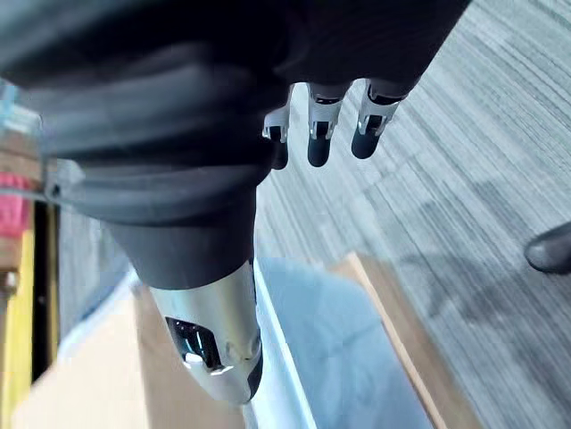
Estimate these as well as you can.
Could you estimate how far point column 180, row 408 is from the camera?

~0.146 m.

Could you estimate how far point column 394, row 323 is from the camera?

~0.489 m.

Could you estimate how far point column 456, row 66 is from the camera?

~0.589 m.

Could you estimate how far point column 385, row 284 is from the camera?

~0.587 m.

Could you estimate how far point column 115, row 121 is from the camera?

~0.045 m.

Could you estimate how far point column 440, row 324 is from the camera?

~0.529 m.

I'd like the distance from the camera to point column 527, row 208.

~0.479 m.

